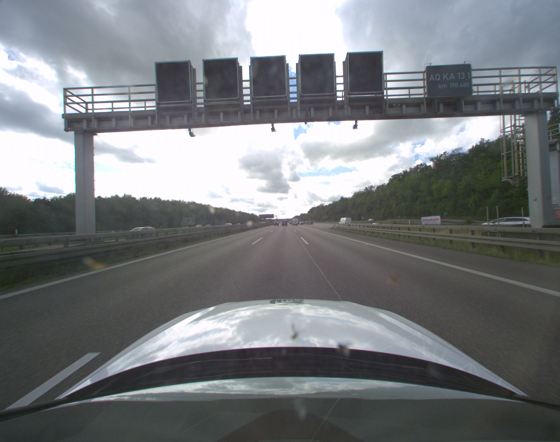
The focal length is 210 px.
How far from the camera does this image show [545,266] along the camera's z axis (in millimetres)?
6438

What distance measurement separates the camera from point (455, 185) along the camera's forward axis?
2455 inches

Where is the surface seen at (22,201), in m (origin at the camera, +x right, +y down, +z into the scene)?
(-51.16, -3.57, 41.02)

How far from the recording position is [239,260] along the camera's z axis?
27.6 feet

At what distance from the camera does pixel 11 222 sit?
39.2 metres

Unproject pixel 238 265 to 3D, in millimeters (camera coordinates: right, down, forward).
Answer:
(-1631, 1594, 7470)

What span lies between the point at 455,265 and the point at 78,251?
12.8m

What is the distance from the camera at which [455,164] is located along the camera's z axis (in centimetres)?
7232

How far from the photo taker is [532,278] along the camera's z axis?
17.3 ft

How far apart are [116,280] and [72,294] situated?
104cm

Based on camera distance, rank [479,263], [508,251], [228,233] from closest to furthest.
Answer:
[479,263], [508,251], [228,233]

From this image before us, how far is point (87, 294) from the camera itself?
4678 mm

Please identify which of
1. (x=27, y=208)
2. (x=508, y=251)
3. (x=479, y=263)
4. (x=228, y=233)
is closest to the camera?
(x=479, y=263)

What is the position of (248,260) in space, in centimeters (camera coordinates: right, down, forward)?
(-140, 160, 830)

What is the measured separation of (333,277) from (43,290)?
7063 mm

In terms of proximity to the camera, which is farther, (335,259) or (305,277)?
(335,259)

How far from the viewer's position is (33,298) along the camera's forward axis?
446 centimetres

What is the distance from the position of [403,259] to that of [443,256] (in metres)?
1.96

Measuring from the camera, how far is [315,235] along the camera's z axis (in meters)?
22.2

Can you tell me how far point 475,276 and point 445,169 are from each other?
93.0 m

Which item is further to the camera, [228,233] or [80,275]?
[228,233]

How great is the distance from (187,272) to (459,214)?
6838cm

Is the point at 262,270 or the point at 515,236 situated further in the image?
the point at 515,236
